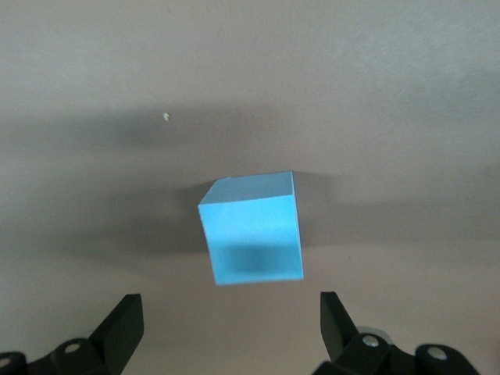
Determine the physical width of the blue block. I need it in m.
0.058 meters.

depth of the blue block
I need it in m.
0.181 meters.

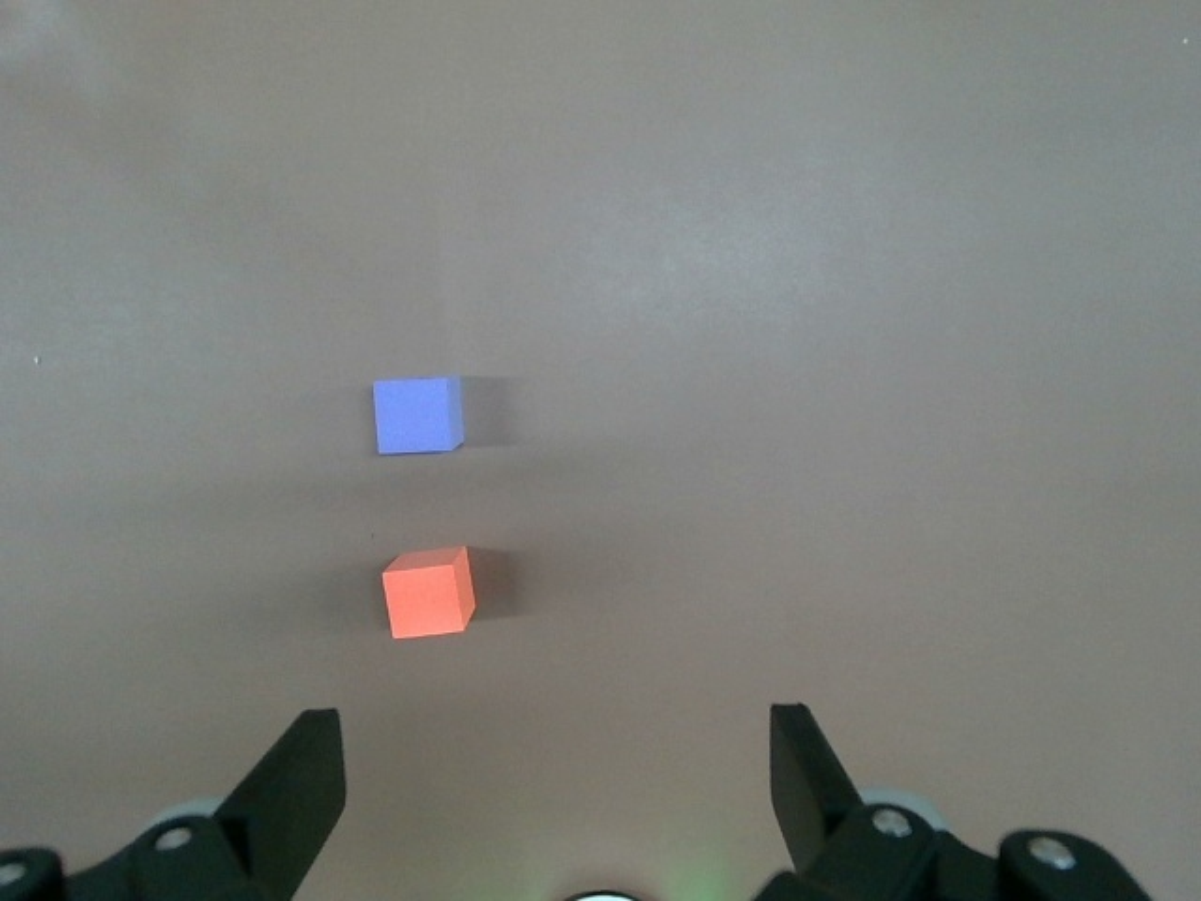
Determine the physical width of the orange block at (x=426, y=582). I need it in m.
0.073 meters.

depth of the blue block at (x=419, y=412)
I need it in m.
0.593 meters.

